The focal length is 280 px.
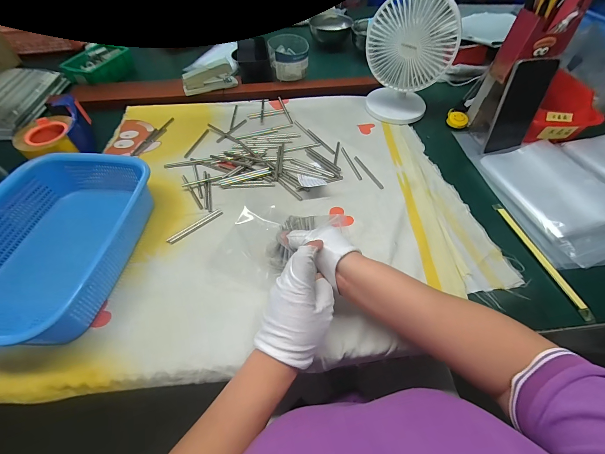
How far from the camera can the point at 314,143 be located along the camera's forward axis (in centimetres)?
57.1

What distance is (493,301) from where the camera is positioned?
1.231 ft

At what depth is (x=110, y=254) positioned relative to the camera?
0.354m

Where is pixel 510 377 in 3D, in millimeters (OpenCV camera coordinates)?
(188, 136, 249)

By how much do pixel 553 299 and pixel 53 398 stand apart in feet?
2.092

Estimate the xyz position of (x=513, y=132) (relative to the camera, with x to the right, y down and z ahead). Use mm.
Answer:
(396, -177, 518)

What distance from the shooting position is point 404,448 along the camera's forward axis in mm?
199

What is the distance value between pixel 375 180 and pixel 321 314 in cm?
30.4

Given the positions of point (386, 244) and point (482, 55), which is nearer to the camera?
point (386, 244)

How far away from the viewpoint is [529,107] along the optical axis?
49.7cm

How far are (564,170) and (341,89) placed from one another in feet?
1.528

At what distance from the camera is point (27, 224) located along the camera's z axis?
16.58 inches

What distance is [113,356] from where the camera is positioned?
0.334m

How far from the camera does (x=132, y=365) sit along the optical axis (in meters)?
0.325

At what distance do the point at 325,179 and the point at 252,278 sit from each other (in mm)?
227

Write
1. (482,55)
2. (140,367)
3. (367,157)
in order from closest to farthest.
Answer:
(140,367), (367,157), (482,55)

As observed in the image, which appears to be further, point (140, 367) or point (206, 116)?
point (206, 116)

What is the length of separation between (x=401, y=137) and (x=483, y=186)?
186 millimetres

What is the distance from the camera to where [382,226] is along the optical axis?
44.6cm

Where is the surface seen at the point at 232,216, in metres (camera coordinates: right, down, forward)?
(-0.116, -0.017, 0.455)

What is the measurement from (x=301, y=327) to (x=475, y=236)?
1.090 ft

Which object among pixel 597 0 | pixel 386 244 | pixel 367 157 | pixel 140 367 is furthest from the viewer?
pixel 597 0

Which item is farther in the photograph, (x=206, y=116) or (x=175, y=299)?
(x=206, y=116)
